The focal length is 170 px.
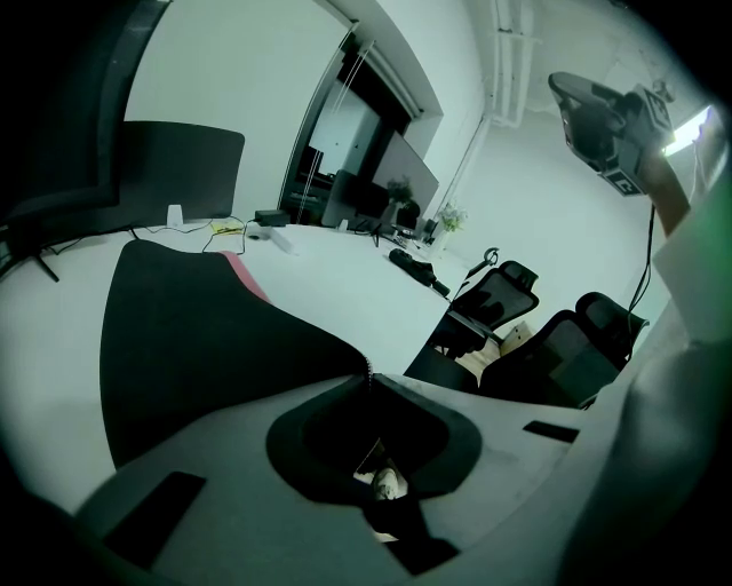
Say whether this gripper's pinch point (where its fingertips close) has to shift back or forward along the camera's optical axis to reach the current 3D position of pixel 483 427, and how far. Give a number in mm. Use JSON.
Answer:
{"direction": "back", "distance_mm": 66}

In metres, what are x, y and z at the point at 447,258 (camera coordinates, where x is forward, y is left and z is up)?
(1.625, -0.839, 0.357)

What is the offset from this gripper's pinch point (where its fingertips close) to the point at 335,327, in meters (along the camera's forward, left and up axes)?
(0.166, 0.056, -0.003)

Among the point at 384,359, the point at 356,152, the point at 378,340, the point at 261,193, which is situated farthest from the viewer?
the point at 356,152

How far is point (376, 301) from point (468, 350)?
102.5 centimetres

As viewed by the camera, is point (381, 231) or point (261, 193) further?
point (381, 231)

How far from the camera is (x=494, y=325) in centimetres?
107.1

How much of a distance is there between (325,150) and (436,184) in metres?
0.712

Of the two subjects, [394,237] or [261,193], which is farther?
[394,237]

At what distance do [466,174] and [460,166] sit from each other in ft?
0.493

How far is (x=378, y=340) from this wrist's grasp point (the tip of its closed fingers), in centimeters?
18.3

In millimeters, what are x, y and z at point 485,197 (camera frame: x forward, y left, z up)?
(1942, -1693, 1349)

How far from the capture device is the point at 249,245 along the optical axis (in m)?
0.374

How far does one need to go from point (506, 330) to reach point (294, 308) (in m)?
2.963

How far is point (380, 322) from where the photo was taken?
0.335 meters

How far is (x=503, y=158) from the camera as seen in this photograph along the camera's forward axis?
64.16 inches

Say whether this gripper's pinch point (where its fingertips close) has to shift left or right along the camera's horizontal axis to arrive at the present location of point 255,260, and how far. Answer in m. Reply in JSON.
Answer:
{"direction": "left", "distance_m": 0.246}

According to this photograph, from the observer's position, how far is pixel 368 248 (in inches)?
28.42

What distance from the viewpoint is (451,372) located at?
2.364 ft

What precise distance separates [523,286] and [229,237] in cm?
167.1

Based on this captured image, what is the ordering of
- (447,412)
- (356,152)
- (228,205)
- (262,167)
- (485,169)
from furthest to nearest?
(485,169) > (356,152) > (262,167) > (228,205) > (447,412)

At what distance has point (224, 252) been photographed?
0.304 m

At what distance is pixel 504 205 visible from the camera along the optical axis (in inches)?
72.25

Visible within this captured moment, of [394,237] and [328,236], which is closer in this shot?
[328,236]

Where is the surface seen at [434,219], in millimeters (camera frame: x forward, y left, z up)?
(1879, -825, 886)

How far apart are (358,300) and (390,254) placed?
393 millimetres

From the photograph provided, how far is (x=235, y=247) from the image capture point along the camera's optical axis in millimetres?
342
